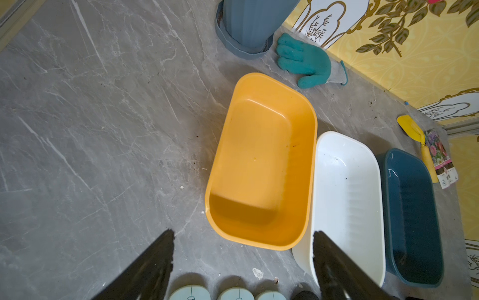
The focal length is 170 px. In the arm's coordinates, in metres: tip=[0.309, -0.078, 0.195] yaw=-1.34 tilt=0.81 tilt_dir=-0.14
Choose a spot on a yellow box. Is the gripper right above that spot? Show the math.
Yellow box: at (261, 161)
Spot straight below the gripper: (198, 211)
Gap right in the picture ≈ 0.112 m
Gap up in the picture ≈ 0.082 m
Picture right, in the arm's axes = (cos(yaw), sin(yaw)) = (cos(-1.34), sin(-1.34)) = (0.229, -0.973)
Picture up, in the arm's axes = (-sin(yaw), cos(yaw)) = (0.973, 0.229)
Move = gap right × picture right + gap up × picture up = 0.112 × (0.229, -0.973) + 0.082 × (0.973, 0.229) = (0.105, -0.090) m
Target = tip + move = (0.309, -0.078) + (0.105, -0.090) = (0.414, -0.168) m
Distance to move = √(0.105² + (-0.090)²) = 0.138 m
Lined up (within 0.02 m)? 0.138 ≥ 0.02, so no
